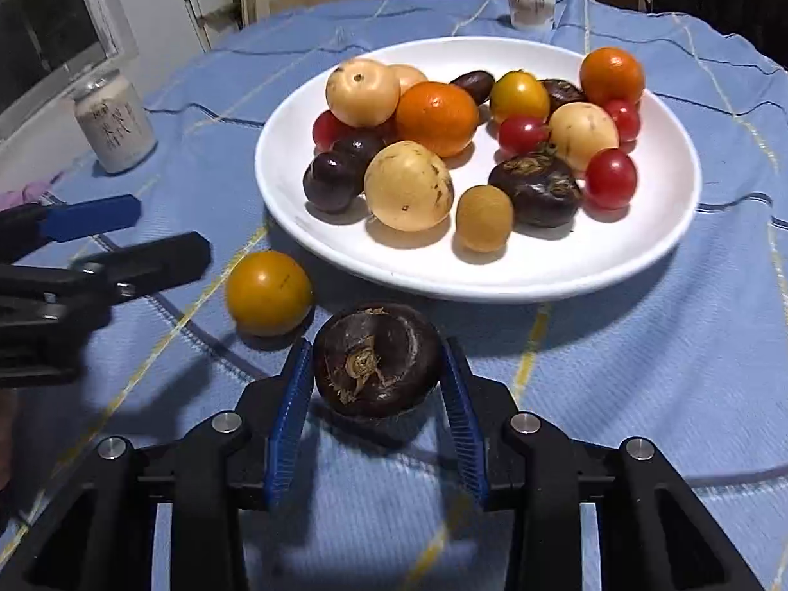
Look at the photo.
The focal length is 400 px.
Operator: Poking the white plate at column 594, row 255 so it moves away from the image's vertical centre line: right or left side? Answer in JSON.
Robot: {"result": "left"}
Operator: If the arm reached for the image centre instead of the tomato at column 612, row 178, which way would it need to shift to reach the tomato at column 612, row 178, left or right? Answer in JSON.
Robot: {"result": "right"}
Operator: Should the camera pan left to bring the tomato at column 612, row 178 to the centre of the shot? Answer in JSON.
Robot: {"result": "no"}
Operator: Which side, left or right, should the arm veer to deliberately nudge the white plate at column 594, row 255? Answer in JSON.
Robot: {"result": "right"}
